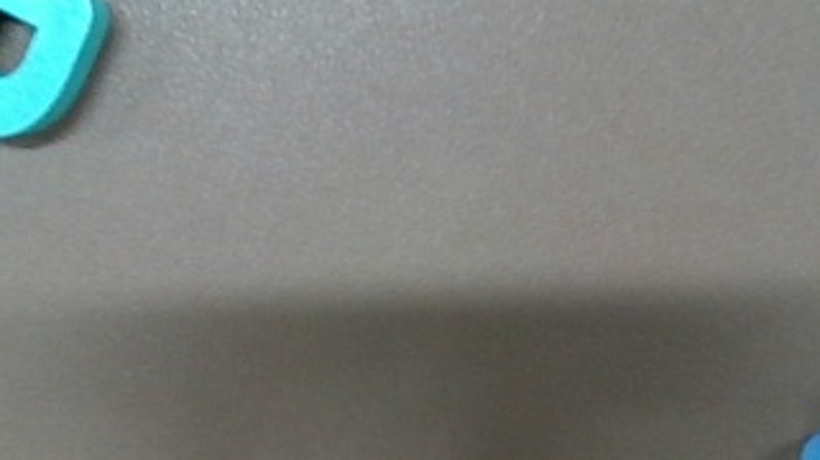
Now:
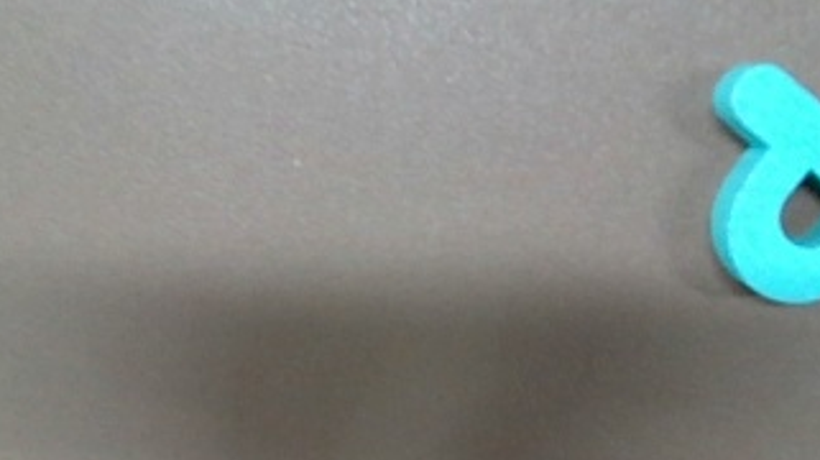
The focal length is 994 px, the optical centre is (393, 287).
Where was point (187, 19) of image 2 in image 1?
out of view
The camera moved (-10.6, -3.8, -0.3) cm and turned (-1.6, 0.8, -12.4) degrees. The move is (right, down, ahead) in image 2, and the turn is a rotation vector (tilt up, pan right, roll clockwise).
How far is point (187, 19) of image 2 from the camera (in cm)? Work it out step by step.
Match in image 1: out of view, so can't triangulate
Estimated depth: about 14.2 cm
